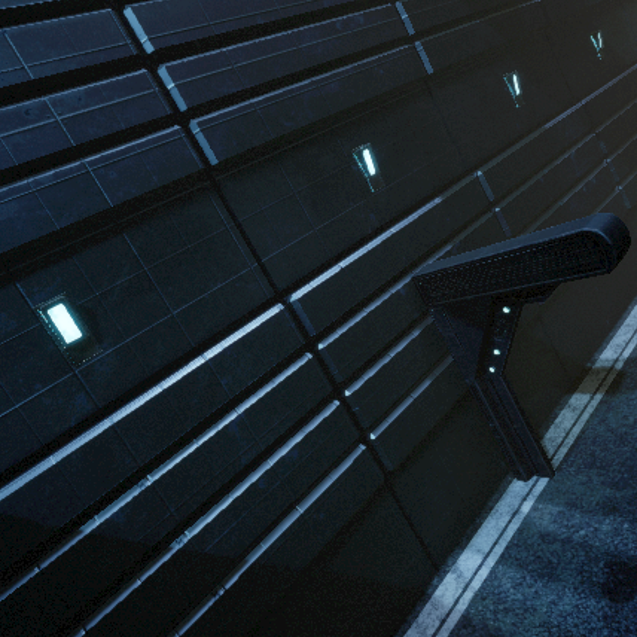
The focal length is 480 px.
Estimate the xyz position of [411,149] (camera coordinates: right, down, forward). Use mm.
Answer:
(1983, -3623, 10111)

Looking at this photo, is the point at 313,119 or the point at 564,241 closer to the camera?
the point at 564,241

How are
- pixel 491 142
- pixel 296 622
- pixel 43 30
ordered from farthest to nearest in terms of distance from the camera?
pixel 491 142
pixel 296 622
pixel 43 30

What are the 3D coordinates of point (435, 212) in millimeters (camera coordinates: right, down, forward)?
(2442, -2242, 9956)

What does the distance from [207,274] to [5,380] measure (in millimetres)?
2981

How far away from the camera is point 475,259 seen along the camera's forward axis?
8.01 m

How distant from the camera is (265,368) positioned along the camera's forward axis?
7431 mm

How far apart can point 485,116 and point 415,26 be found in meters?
2.80

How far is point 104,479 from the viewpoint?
604 cm

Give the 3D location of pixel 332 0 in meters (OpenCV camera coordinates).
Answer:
(0.27, -6.22, 9.13)

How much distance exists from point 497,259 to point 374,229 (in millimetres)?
2507

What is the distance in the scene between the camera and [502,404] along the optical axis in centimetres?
969

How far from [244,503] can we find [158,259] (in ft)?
12.4

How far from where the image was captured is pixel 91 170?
6.37m

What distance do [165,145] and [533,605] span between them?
905 cm

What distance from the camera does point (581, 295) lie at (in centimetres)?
1296

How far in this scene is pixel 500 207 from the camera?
1121 centimetres

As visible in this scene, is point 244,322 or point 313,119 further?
point 313,119

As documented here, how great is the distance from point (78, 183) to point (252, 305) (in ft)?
9.90

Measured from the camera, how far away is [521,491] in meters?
9.89

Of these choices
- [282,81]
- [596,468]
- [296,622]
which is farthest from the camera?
[596,468]

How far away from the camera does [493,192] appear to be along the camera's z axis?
1110 centimetres

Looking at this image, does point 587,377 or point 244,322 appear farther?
point 587,377
